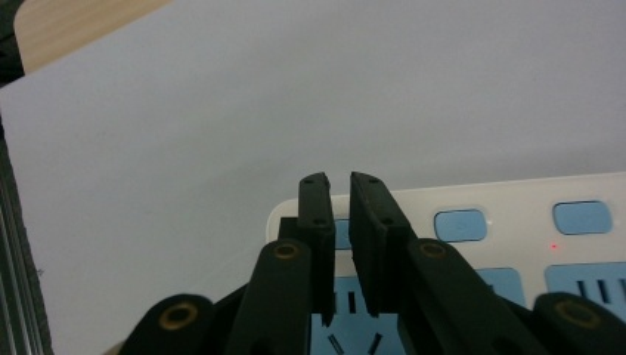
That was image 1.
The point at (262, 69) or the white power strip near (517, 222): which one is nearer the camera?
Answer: the white power strip near (517, 222)
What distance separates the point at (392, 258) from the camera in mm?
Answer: 75 mm
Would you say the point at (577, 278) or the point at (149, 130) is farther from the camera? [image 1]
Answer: the point at (149, 130)
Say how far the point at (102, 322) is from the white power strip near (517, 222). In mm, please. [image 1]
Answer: 193 mm
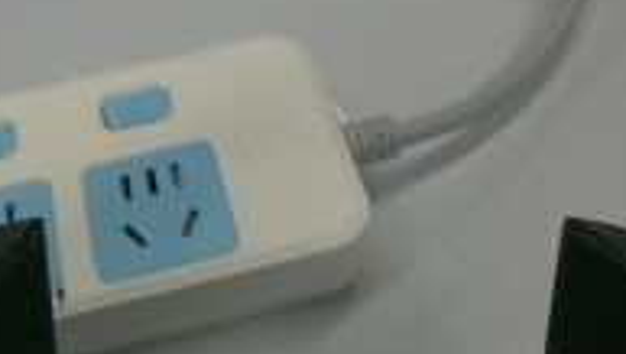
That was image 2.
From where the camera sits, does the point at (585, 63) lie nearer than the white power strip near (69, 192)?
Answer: no
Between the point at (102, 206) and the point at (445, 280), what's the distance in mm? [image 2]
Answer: 97 mm
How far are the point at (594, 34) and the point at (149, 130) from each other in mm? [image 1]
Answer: 241 mm
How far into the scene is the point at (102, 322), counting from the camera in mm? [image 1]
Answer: 159 mm
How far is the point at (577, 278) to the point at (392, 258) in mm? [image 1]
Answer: 82 mm
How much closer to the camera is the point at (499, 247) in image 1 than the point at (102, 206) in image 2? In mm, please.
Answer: 56 mm
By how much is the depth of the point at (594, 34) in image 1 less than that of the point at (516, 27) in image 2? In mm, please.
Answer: 89 mm
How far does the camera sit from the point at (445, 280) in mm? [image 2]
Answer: 201 mm
